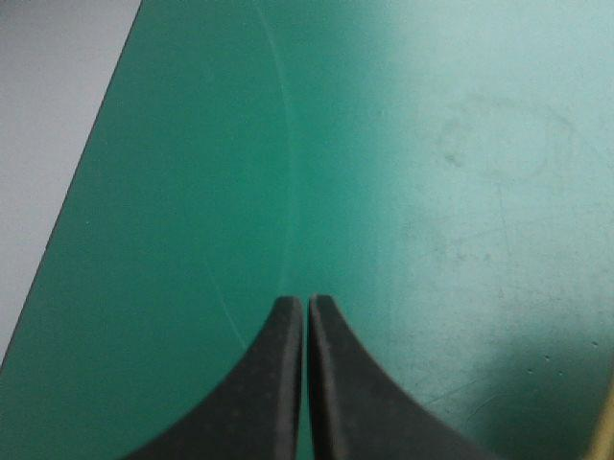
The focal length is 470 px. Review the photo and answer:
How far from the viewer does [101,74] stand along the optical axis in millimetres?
485

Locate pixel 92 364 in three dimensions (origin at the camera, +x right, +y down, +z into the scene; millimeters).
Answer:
(-149, 112, 339)

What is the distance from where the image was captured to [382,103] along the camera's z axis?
0.40 meters

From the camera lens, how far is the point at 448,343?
30.4 cm

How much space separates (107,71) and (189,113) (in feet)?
0.39

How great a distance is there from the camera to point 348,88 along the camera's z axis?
417 mm

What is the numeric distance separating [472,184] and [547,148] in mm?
63

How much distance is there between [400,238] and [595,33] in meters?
0.25

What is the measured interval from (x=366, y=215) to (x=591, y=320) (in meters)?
0.16

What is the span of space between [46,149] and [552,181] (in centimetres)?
43.3

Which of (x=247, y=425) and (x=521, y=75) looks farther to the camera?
(x=521, y=75)

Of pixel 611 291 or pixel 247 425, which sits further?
pixel 611 291

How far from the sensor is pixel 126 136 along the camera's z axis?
437 mm

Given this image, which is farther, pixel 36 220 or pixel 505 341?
pixel 36 220

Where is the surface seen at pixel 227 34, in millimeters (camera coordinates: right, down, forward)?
(-75, -173, 478)

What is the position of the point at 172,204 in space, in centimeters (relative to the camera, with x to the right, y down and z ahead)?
(-10.8, -0.1, 39.2)

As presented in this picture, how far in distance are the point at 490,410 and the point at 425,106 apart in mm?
232

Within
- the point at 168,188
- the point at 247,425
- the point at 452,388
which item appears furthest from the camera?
the point at 168,188

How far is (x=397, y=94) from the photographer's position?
0.41m

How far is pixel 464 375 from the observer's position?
0.29 metres

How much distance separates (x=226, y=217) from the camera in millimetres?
377

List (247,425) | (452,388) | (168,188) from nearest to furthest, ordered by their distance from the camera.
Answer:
(247,425)
(452,388)
(168,188)

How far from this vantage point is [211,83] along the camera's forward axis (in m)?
0.45
